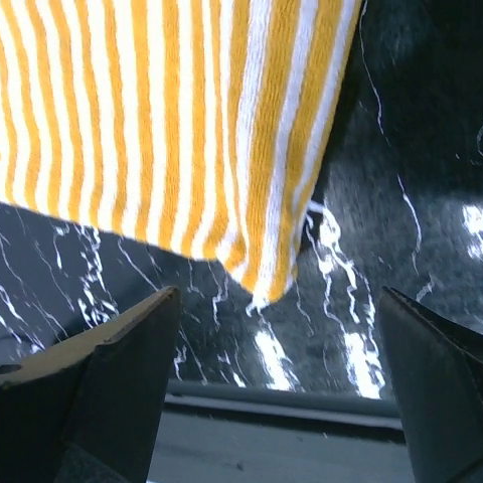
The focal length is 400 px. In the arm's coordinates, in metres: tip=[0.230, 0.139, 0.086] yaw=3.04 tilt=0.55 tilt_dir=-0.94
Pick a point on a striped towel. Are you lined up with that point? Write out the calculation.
Striped towel: pixel (165, 125)
Going straight down, the gripper lands at: (334, 220)
Offset right in the image ≈ -0.082 m
Offset up in the image ≈ 0.050 m
Image right, in the arm's axes = (cos(yaw), sin(yaw)) = (cos(3.04), sin(3.04)) = (-0.995, 0.101)
Image up, in the arm's axes = (-sin(yaw), cos(yaw)) = (-0.101, -0.995)
Move = offset right * image right + offset up * image up = -0.082 * (-0.995, 0.101) + 0.050 * (-0.101, -0.995) = (0.077, -0.058) m
Goal = tip + move = (0.230, 0.139) + (0.077, -0.058) = (0.307, 0.081) m
Length of the move = sqrt(0.077^2 + (-0.058)^2) = 0.096 m
Lined up (within 0.02 m)? 0.096 >= 0.02, so no
